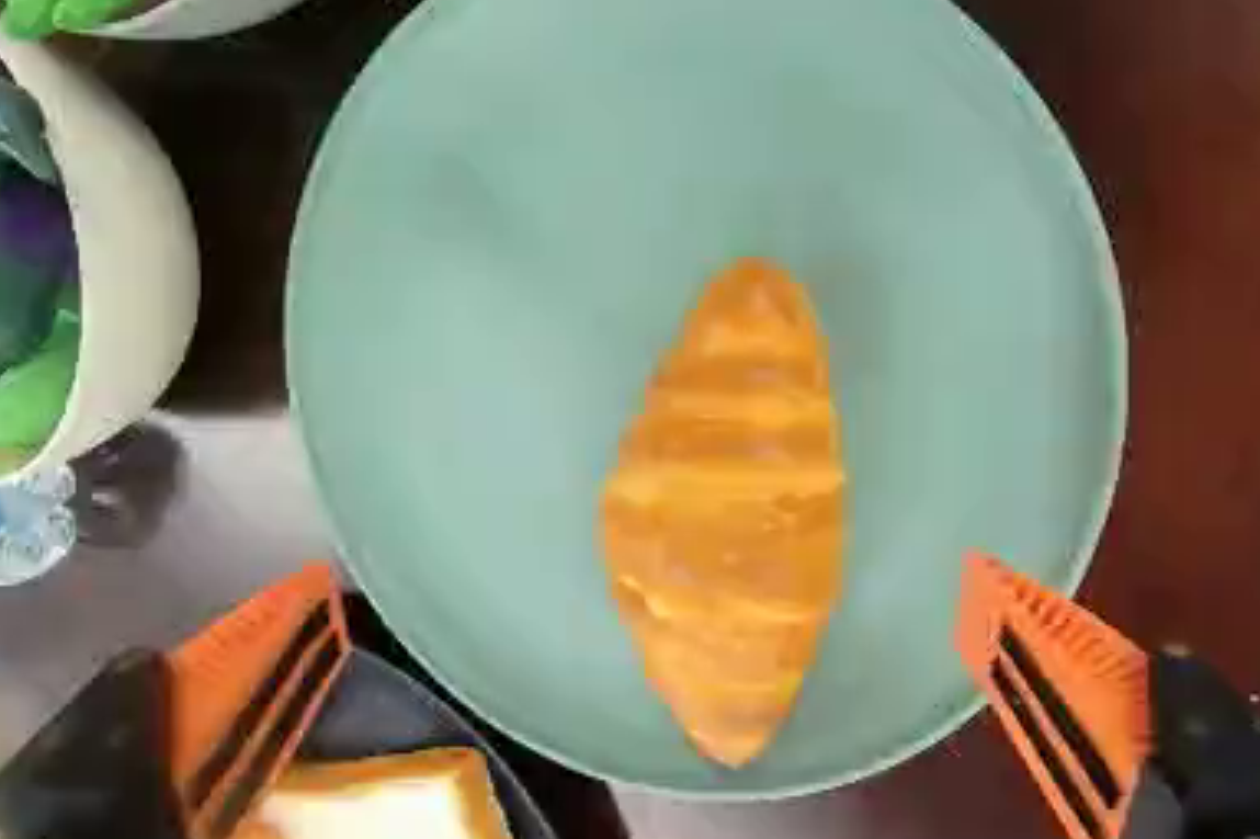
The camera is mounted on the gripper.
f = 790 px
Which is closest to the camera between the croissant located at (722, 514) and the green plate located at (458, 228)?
Depth-wise, of the croissant located at (722, 514) and the green plate located at (458, 228), the nearer is the croissant.
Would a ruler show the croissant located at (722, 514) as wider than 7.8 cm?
No
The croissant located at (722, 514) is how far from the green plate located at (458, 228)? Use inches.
The croissant located at (722, 514) lies at a distance from the green plate located at (458, 228) of about 5 in.
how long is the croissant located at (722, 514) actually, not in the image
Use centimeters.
At full length, the croissant located at (722, 514) measures close to 13 cm.
